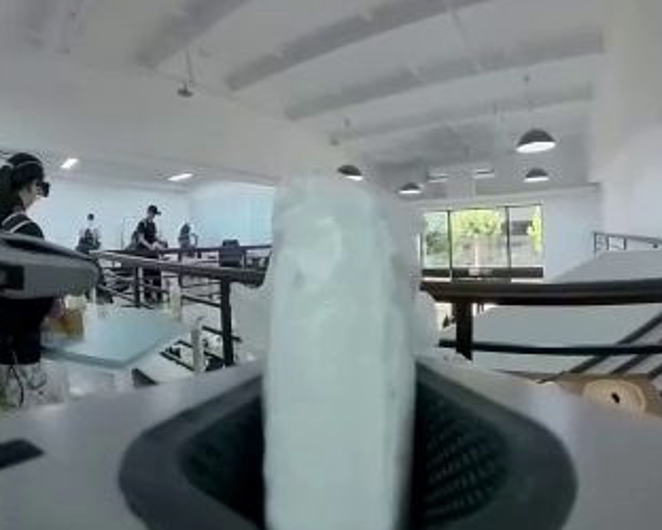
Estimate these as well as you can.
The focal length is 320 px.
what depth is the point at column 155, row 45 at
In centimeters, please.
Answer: Looks like 322 cm.
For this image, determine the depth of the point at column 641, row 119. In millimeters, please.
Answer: About 2359 mm from the camera.
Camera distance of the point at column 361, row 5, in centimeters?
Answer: Its depth is about 272 cm.
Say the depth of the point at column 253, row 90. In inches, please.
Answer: Somewhere near 184 in.
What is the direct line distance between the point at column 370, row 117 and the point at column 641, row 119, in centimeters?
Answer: I get 432 cm.
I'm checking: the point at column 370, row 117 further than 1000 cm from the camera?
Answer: no
